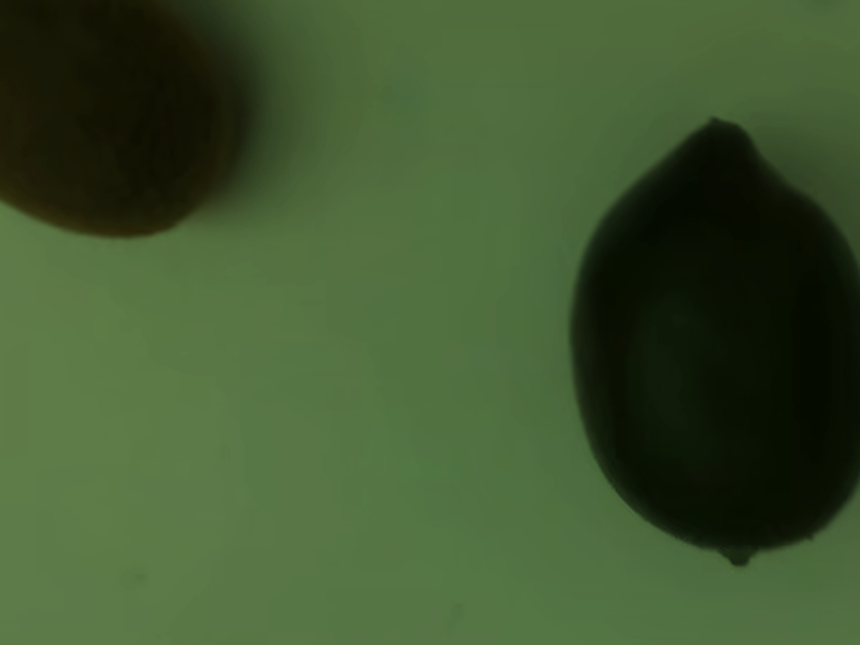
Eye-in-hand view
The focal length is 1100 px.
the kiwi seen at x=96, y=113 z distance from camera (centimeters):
21.7
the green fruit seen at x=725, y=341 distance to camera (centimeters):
19.8
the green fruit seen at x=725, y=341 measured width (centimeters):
7.1
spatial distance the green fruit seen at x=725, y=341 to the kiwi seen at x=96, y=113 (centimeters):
13.0
